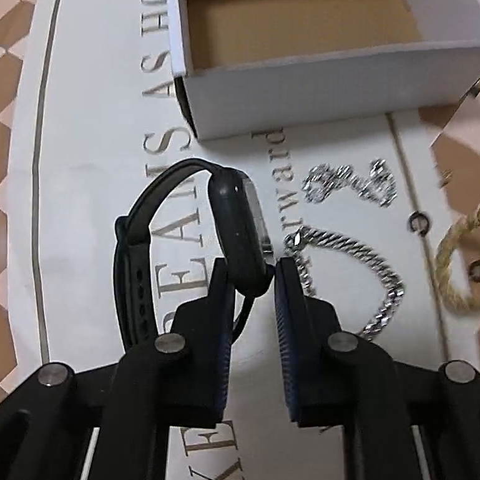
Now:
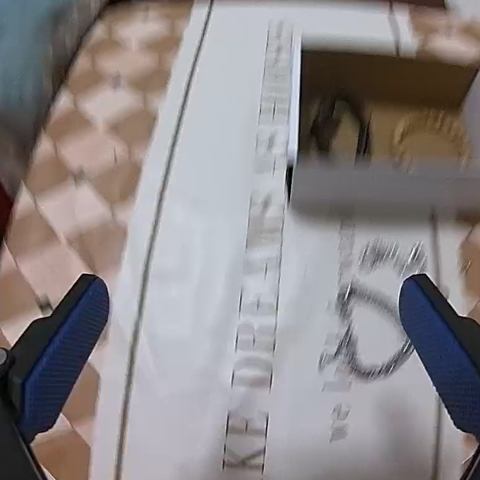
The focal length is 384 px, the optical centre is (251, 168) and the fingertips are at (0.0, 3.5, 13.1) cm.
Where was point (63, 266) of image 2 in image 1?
out of view
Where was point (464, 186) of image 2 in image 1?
[426, 69]
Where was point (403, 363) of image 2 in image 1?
[394, 313]
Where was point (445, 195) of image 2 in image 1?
[402, 90]
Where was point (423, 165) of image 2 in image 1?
[364, 44]
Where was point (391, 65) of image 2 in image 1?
out of view
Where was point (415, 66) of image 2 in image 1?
out of view
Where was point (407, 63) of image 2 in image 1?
out of view
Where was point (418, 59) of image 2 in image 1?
out of view
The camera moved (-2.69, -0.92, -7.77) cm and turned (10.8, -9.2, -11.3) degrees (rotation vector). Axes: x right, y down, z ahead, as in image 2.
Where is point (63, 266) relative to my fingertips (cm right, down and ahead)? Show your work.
Same point in image 1: out of view, so can't triangulate
Depth by eye ≈ 28.1 cm
Right of the camera ≈ -15.4 cm
Down from the camera ≈ 8.1 cm
From the fingertips = (right, down, depth) - fingertips = (-15.4, 8.1, 28.1) - (0.0, 3.5, 13.1) = (-15.4, 4.6, 15.0) cm
Between the fingers? no
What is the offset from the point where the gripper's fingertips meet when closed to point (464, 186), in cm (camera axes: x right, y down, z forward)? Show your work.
Same point in image 1: (426, 69)
Lens distortion: too large to triangulate
Depth by eye ≈ 25.3 cm
Right of the camera ≈ 15.9 cm
Down from the camera ≈ 1.4 cm
From the fingertips = (right, down, depth) - fingertips = (15.9, 1.4, 25.3) - (0.0, 3.5, 13.1) = (15.9, -2.1, 12.2) cm
Between the fingers? no
